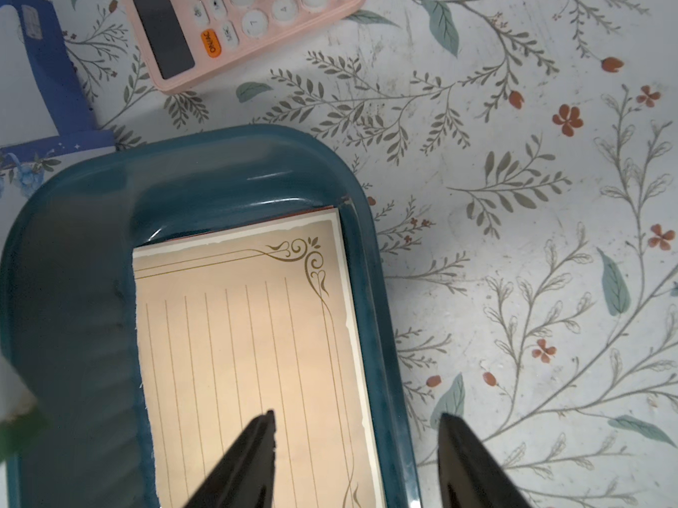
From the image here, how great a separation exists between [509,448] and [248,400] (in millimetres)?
148

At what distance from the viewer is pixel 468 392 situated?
0.188 meters

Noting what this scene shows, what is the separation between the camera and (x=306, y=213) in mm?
199

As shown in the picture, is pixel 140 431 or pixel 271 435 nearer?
pixel 271 435

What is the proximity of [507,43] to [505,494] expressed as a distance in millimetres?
218

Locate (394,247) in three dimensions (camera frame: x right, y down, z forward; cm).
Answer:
(3.3, -0.4, 19.8)

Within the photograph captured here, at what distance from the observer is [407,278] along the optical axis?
19.6 cm

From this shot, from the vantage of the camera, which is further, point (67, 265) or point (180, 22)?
point (180, 22)

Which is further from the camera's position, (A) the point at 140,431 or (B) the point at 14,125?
(B) the point at 14,125

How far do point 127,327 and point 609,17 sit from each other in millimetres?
328

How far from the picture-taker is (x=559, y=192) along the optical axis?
0.185m

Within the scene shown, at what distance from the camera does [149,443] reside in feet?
0.661

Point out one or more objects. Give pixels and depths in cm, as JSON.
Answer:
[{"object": "table", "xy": [570, 260], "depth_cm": 18.3}, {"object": "pink calculator", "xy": [237, 5], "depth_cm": 20.2}, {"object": "tan sheet", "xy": [248, 323], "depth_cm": 20.1}]

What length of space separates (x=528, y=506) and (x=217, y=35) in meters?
0.244

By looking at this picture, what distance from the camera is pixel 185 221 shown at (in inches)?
8.24

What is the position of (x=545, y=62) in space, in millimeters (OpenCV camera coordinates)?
(124, -107, 190)

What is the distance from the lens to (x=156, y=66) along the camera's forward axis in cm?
20.6

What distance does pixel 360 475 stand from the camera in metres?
0.192
